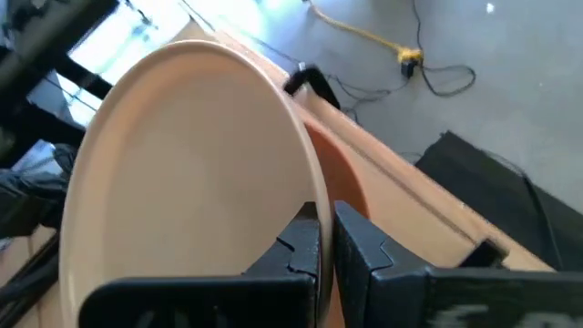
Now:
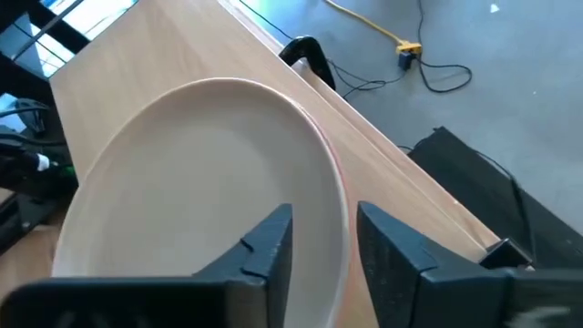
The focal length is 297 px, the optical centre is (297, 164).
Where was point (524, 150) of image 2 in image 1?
[537, 144]
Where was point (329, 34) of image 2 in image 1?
[329, 50]
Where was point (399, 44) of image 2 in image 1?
[399, 52]
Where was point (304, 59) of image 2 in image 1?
[308, 84]
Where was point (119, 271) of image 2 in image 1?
hidden
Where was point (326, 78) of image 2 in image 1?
[331, 99]
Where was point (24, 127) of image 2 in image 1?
[61, 170]
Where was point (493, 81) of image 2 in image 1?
[497, 79]
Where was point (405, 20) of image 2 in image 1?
[403, 29]
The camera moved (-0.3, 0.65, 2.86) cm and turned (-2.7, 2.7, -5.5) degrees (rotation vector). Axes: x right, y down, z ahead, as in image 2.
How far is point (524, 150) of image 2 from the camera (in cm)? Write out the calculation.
In image 1: (537, 144)
Lens distortion: small
With the camera's turn undone = (537, 144) rotated by (2.7, -2.7, 5.5) degrees = (517, 153)
Disparity in x = 517 - 524 = -7 px, too small to triangulate
Estimated depth: about 104.8 cm
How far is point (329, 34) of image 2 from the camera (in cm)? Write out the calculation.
In image 1: (329, 50)
Lens distortion: small
With the camera's turn undone = (329, 50) rotated by (2.7, -2.7, 5.5) degrees = (327, 37)
Disparity in y = 37 - 34 = 3 px, too small to triangulate
Estimated depth: about 155.1 cm
